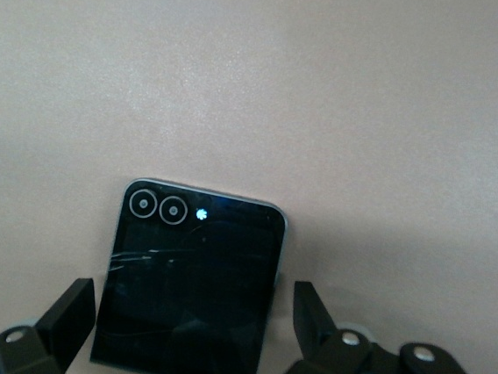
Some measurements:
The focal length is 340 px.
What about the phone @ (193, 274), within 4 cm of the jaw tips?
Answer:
yes
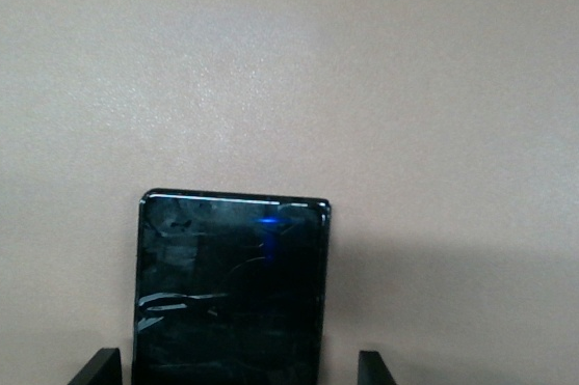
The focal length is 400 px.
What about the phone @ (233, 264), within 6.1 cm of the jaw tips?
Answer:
yes
